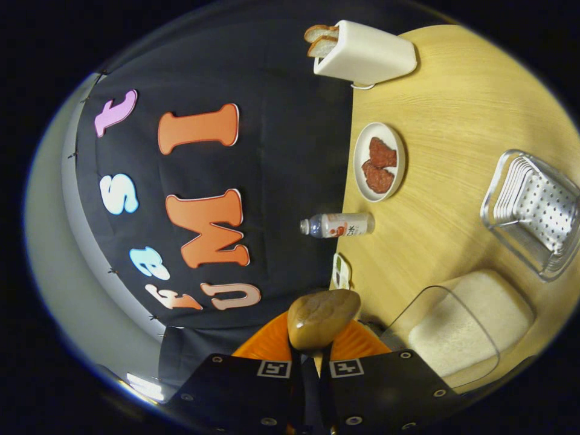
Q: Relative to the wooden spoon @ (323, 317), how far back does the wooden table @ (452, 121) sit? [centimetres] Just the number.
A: 9.4
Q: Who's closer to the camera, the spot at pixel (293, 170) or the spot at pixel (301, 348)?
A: spot at pixel (301, 348)
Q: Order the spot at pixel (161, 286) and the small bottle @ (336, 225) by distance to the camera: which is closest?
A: small bottle @ (336, 225)
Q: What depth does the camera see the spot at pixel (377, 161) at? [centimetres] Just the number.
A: 41.7
